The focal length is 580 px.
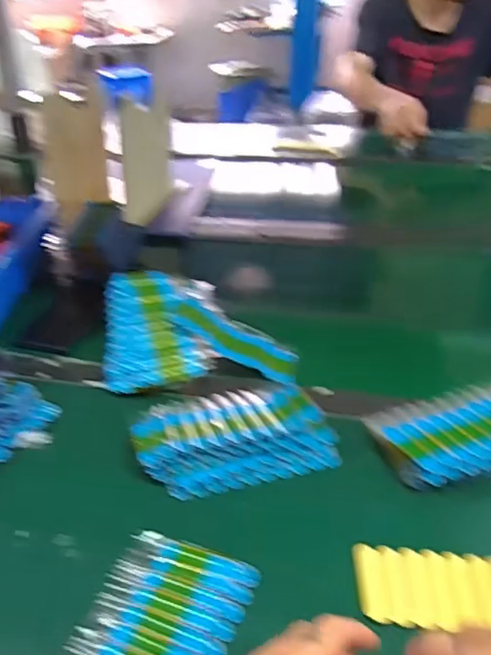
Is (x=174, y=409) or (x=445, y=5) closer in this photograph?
(x=174, y=409)

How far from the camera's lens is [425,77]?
6.153ft

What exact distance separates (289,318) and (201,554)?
1.818 meters

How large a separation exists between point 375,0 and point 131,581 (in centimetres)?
188.0

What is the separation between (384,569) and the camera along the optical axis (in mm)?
425

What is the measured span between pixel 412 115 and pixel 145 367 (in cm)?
107.3

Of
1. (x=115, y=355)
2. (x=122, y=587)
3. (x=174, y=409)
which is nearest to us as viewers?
(x=122, y=587)

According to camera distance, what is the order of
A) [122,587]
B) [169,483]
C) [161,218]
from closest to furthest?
[122,587] < [169,483] < [161,218]

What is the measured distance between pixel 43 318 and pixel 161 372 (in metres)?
0.354

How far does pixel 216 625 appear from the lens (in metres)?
0.376

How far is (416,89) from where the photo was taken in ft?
6.255

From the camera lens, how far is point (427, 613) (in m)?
0.396

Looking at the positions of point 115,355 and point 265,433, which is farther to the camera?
point 115,355

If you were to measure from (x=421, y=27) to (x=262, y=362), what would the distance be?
1.602m

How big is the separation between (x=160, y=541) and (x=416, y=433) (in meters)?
0.246

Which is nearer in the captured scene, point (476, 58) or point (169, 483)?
point (169, 483)

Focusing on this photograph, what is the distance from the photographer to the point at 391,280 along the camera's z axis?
2162 millimetres

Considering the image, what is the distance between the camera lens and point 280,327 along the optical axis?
2210mm

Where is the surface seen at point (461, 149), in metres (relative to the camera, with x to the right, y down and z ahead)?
(0.514, -0.422, 1.510)

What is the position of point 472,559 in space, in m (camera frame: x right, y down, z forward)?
(0.169, 0.175, 0.439)

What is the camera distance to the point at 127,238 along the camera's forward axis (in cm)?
93.2

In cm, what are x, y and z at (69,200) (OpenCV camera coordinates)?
(-33.5, -23.8, 108.8)

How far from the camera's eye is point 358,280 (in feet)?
7.117
